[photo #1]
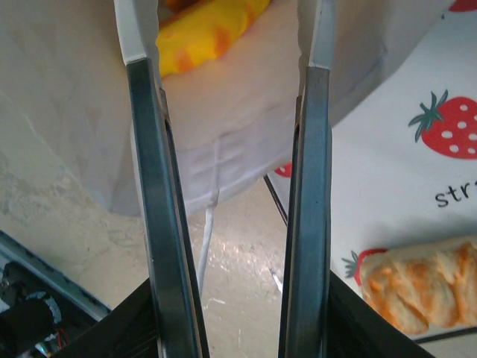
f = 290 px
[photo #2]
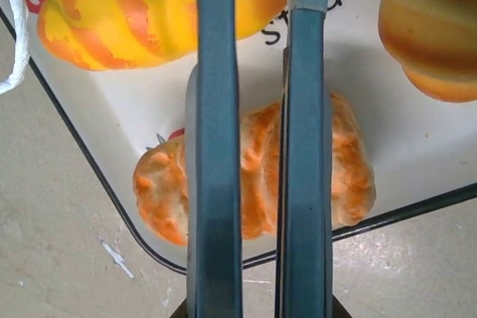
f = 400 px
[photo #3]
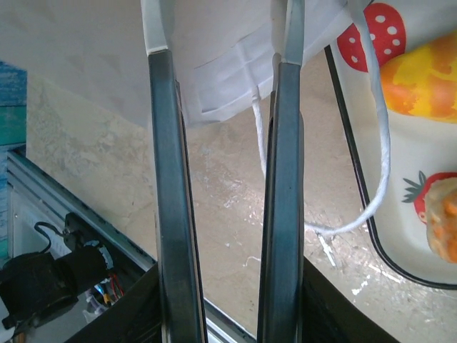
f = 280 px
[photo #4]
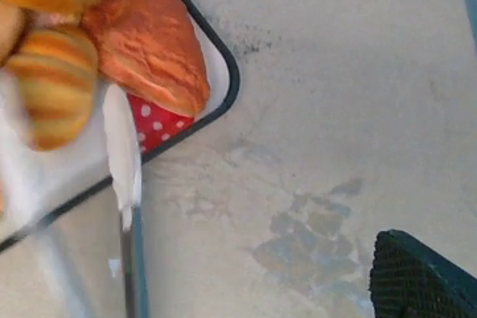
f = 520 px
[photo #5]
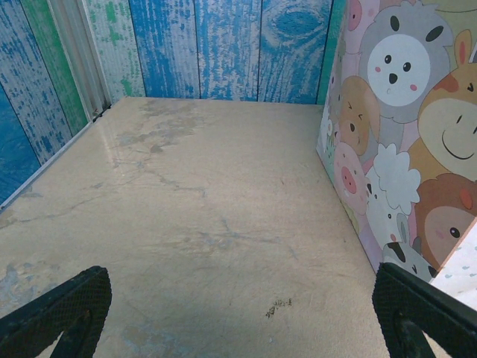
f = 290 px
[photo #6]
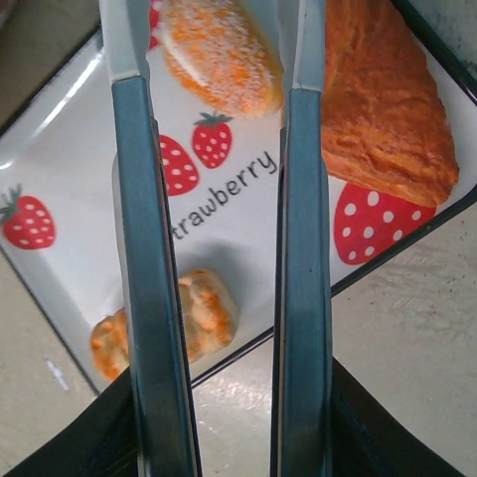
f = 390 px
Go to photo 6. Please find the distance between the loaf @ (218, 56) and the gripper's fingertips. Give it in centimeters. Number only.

20.1

